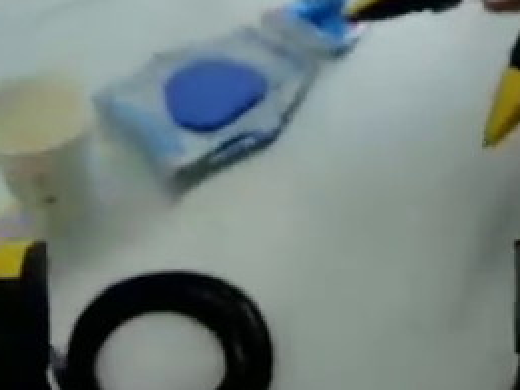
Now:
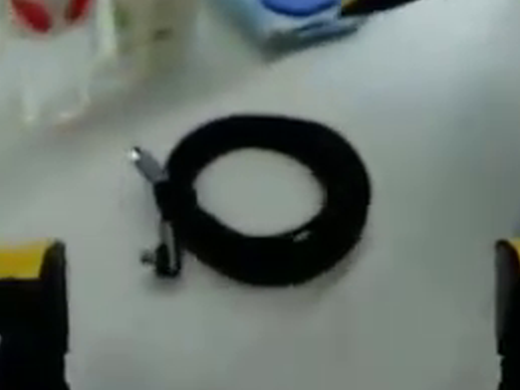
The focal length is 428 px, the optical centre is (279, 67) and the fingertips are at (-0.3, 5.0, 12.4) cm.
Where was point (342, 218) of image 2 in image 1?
out of view
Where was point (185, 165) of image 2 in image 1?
[85, 347]
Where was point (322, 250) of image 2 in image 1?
out of view
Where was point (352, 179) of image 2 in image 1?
[252, 340]
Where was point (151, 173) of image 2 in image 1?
[52, 360]
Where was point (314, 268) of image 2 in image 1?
out of view
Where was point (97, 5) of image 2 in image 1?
out of view
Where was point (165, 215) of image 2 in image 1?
out of view
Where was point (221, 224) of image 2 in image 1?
out of view
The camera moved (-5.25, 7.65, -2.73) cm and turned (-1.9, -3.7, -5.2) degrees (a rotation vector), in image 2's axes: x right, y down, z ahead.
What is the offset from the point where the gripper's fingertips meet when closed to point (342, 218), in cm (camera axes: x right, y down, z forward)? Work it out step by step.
Same point in image 1: out of view, so can't triangulate
Depth ≈ 19.6 cm
Right of the camera ≈ 3.1 cm
Down from the camera ≈ 7.3 cm
Offset = (right, down, depth) - fingertips = (3.1, 7.3, 19.6) - (-0.3, 5.0, 12.4) = (3.4, 2.3, 7.2) cm
Would the fingertips close on that exact spot? no
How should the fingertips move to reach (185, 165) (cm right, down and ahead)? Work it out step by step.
Same point in image 1: (85, 347)
Lens distortion: too large to triangulate
Depth ≈ 20.7 cm
Right of the camera ≈ -4.7 cm
Down from the camera ≈ 4.9 cm
Offset = (right, down, depth) - fingertips = (-4.7, 4.9, 20.7) - (-0.3, 5.0, 12.4) = (-4.4, -0.1, 8.3) cm
Would the fingertips close on that exact spot? no
